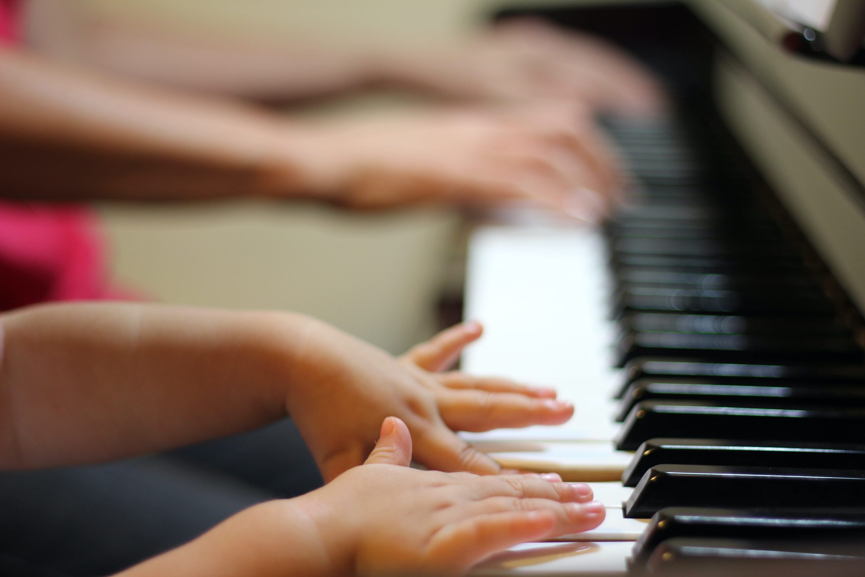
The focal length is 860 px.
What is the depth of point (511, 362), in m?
0.329
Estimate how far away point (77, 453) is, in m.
0.278
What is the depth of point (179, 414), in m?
0.276
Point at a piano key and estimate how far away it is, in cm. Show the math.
Position in the image: (730, 324)
Edges: (619, 321), (849, 333)
Size in the image = sqrt((849 - 619)^2 + (333 - 321)^2) = 230 px
Real size: about 9.0 cm
Distance = focal length * real size / size in the image = 860 * 9.0 / 230 = 33.7 cm
